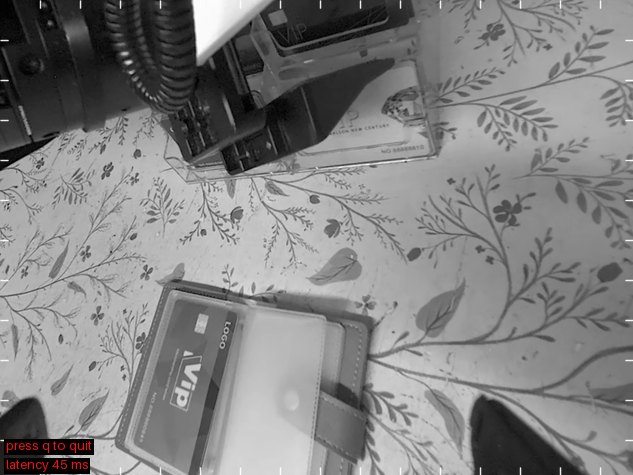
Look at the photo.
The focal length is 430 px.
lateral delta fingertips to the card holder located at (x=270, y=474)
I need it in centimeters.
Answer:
0.7 centimetres right
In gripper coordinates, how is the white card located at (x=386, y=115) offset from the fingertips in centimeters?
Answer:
7.5 centimetres right; 0.6 centimetres up; 17.4 centimetres forward
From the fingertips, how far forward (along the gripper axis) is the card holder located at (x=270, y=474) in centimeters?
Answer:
7.1 centimetres
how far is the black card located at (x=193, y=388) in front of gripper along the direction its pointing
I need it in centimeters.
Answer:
12.1 centimetres
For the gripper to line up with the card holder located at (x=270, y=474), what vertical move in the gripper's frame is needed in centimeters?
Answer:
13.7 centimetres down
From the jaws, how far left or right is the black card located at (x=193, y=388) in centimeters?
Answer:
3.8 centimetres left
